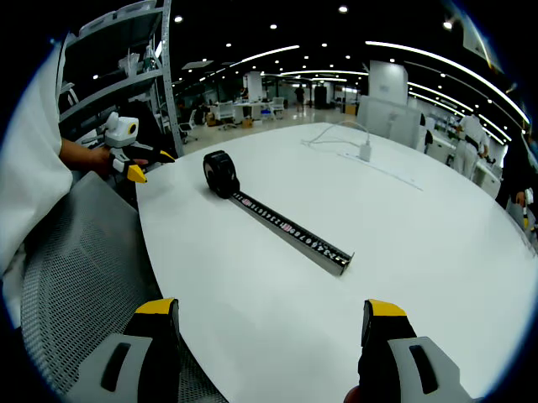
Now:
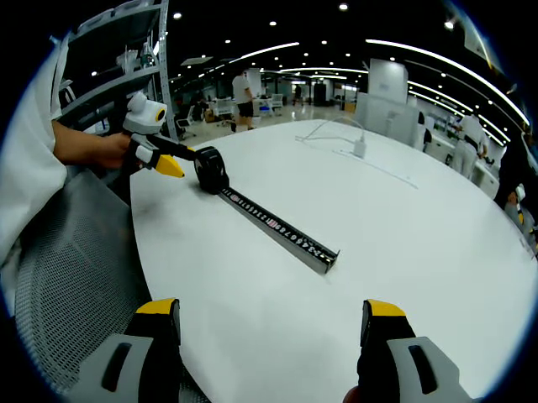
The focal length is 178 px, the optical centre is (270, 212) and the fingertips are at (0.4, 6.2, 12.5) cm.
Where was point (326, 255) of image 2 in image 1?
[341, 257]
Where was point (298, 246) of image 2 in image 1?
[313, 249]
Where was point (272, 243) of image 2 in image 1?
[286, 246]
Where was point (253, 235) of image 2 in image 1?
[265, 238]
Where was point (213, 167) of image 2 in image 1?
[225, 171]
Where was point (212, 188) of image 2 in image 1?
[223, 192]
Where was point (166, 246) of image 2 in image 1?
[175, 248]
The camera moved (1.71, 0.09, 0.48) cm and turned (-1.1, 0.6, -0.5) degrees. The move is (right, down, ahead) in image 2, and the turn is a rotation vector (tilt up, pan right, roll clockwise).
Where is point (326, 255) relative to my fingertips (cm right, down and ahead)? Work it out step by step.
Match in image 1: (341, 257)
Lens distortion: too large to triangulate
Depth by eye ≈ 19.7 cm
Right of the camera ≈ 6.5 cm
Down from the camera ≈ 5.0 cm
From the fingertips = (right, down, depth) - fingertips = (6.5, 5.0, 19.7) - (0.4, 6.2, 12.5) = (6.1, -1.2, 7.2) cm
Is that point where the fingertips would close? no
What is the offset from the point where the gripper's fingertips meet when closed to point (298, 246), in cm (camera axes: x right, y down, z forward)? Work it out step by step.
Match in image 1: (313, 249)
Lens distortion: too large to triangulate
Depth by eye ≈ 21.3 cm
Right of the camera = (x - centre x) × depth / focal length = (298 - 270) × 21.3 / 178 = 3.4 cm
Down from the camera = (y - centre y) × depth / focal length = (246 - 212) × 21.3 / 178 = 4.1 cm
From the fingertips = (right, down, depth) - fingertips = (3.4, 4.1, 21.3) - (0.4, 6.2, 12.5) = (3.0, -2.1, 8.8) cm
Is that point where the fingertips would close? no
